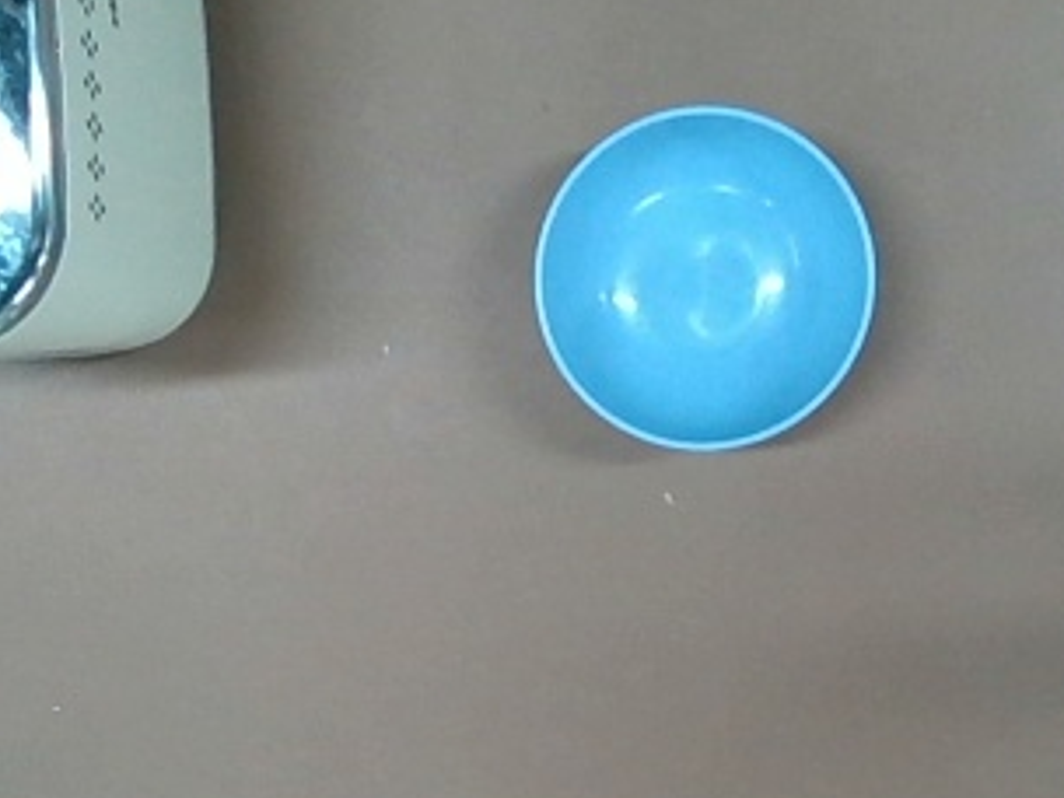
width of the blue bowl? Reply in plain English. Answer: The width across the blue bowl works out to 0.137 m.
How far from the camera would you say the blue bowl is? Reply in plain English. Answer: The blue bowl appears at a camera distance of 0.569 m.
